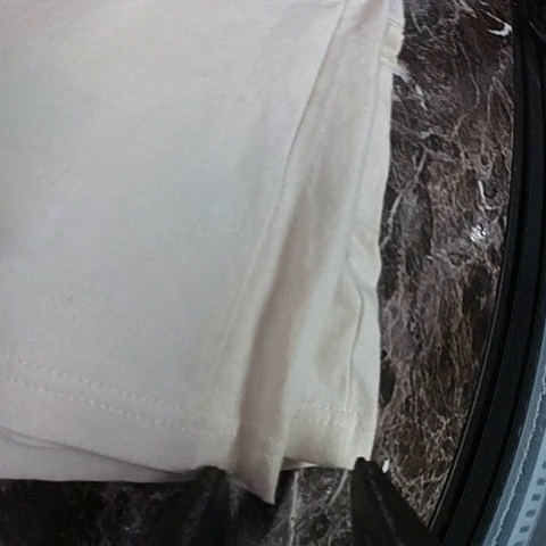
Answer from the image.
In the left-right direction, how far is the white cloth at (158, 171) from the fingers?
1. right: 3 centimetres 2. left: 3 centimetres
2.
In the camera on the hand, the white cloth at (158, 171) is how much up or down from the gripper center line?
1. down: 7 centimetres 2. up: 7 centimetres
2.
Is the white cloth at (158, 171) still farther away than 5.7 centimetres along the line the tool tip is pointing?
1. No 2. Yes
1.
